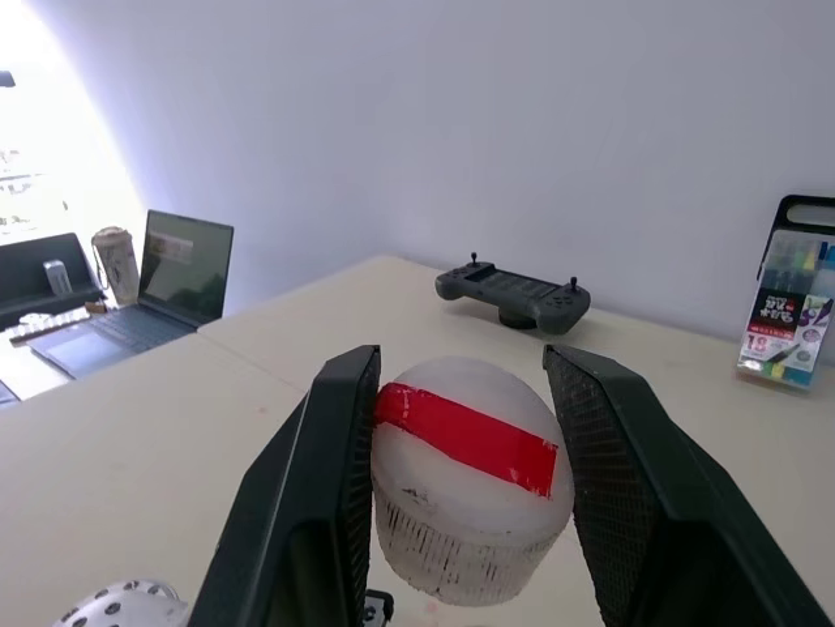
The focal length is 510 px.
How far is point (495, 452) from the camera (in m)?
0.08
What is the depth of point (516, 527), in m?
0.07
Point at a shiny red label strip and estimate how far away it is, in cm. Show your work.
Location: (465, 434)
Edge pixels: (378, 398), (552, 471)
Span in pixels = sqrt((552 - 378)^2 + (471 - 398)^2) = 189 px
True span: about 3.0 cm
Depth = focal length * true span / span in pixels = 510 * 3.0 / 189 = 8.1 cm
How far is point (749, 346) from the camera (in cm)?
53.9
